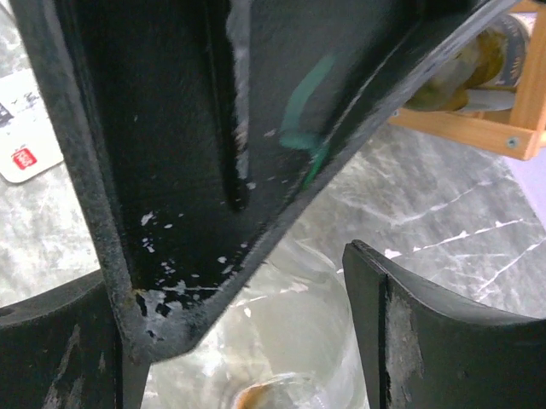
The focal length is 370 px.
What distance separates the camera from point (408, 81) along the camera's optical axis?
6.3 cm

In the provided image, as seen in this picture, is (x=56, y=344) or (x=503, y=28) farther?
(x=503, y=28)

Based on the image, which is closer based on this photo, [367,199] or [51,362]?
[51,362]

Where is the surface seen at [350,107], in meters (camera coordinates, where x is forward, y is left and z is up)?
(0.067, -0.014, 0.017)

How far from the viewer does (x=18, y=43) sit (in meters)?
0.302

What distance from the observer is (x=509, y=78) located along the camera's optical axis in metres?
0.255

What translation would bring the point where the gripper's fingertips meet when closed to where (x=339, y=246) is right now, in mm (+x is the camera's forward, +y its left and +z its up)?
(200, -69, -22)

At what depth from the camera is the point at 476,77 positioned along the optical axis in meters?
0.249

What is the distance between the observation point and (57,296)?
87 mm

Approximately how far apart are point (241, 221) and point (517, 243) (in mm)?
509

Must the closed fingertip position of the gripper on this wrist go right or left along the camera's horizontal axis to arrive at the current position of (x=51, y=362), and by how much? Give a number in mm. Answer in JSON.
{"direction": "left", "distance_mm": 37}

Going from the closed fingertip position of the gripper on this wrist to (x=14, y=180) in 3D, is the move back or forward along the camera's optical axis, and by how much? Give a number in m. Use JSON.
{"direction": "forward", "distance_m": 0.105}

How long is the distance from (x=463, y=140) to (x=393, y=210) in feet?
0.440

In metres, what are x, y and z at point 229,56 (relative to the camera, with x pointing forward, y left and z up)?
(0.055, 0.006, 0.022)

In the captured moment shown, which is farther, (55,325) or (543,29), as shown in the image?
(543,29)

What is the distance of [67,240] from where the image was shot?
0.255 meters

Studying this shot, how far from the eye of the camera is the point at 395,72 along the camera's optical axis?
6.3cm

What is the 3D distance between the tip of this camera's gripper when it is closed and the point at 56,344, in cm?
8.5

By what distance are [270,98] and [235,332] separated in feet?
0.800

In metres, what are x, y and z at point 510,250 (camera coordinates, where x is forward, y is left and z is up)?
(0.453, -0.292, -0.057)

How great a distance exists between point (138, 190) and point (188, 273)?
1.9 centimetres

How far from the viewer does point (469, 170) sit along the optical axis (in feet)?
1.605

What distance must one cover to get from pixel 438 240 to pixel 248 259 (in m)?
0.386

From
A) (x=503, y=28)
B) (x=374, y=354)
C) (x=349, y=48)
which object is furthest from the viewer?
(x=503, y=28)

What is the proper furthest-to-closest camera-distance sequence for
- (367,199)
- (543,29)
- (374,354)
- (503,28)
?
(367,199) > (503,28) > (543,29) > (374,354)

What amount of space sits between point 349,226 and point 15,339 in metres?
0.325

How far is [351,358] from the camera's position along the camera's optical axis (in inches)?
11.61
